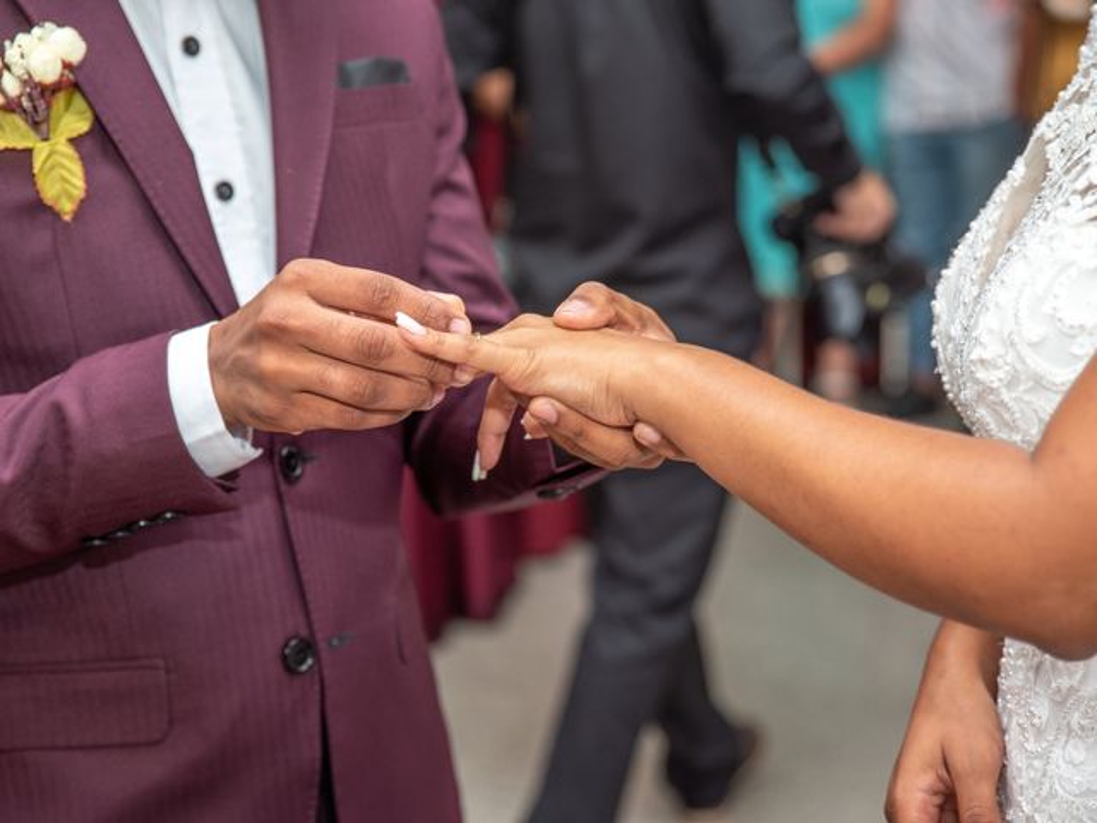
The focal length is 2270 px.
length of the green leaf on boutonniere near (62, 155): 0.3 ft
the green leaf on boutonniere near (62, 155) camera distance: 4.8 ft
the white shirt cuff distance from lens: 4.8 ft
